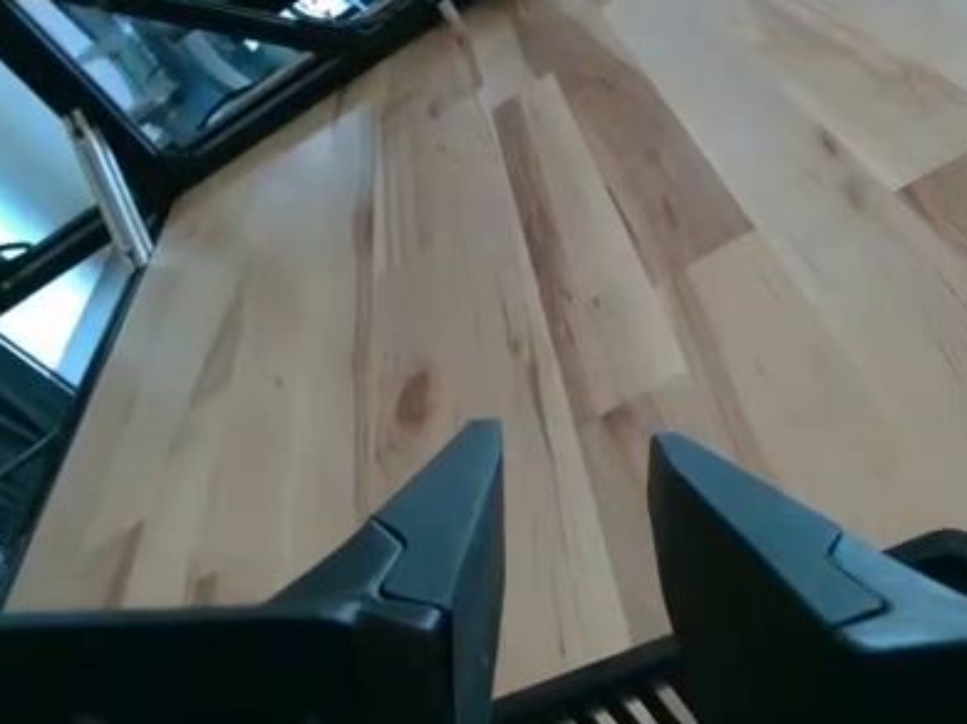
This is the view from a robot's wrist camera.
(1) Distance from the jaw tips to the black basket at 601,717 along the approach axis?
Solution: ~21 mm.
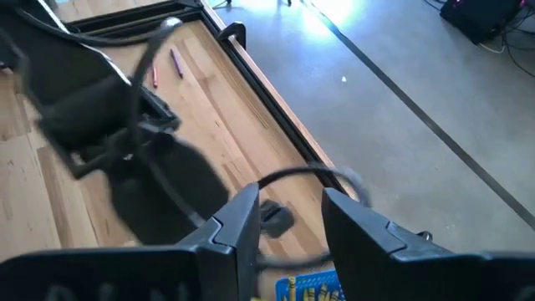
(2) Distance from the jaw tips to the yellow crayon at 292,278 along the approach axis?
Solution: ~182 mm.
